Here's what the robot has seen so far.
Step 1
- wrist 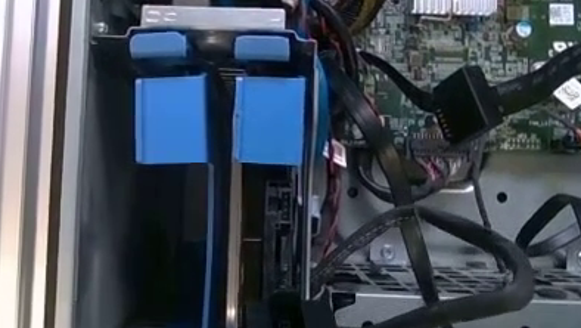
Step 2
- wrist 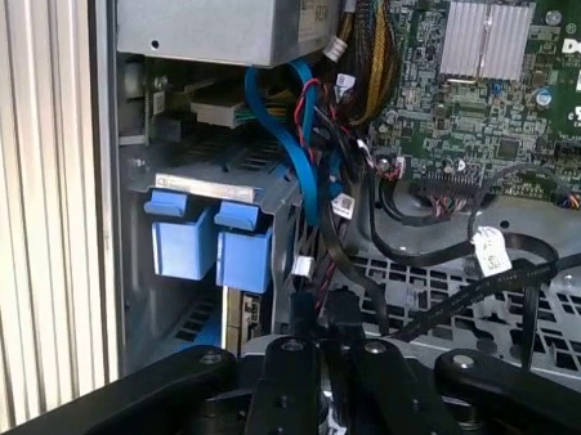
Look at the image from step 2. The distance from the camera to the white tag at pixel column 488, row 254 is 22 cm.
